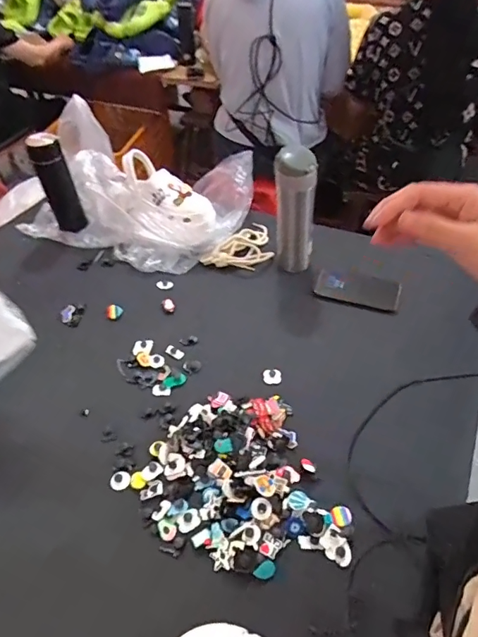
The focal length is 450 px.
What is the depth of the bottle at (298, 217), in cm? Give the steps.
Edge pixels: (295, 145), (295, 273)
Real size ≈ 22.8 cm
Size in the image = 273 - 145 = 128 px
Distance from the camera = focal length × real size / size in the image = 450 × 22.8 / 128 = 80.2 cm
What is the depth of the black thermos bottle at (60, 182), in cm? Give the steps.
Edge pixels: (37, 132), (73, 232)
Real size ≈ 21.9 cm
Size in the image = √((73 - 37)² + (232 - 132)²) = 106 px
Distance from the camera = focal length × real size / size in the image = 450 × 21.9 / 106 = 93.0 cm
